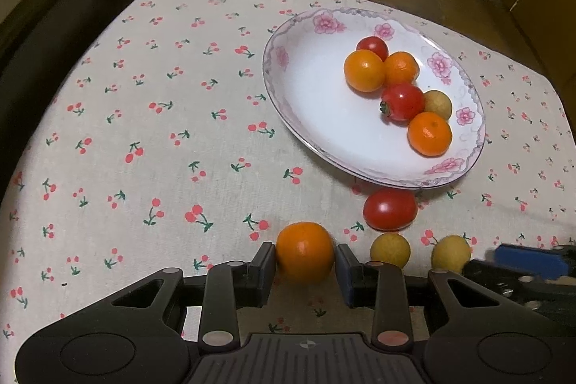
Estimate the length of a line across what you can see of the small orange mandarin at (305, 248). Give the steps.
True size: about 3.2 cm
Endpoints: (305, 222), (305, 283)
Size in pixels = 283 - 222 = 61 px
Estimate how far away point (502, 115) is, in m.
0.272
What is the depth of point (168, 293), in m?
0.080
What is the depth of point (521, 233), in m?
0.215
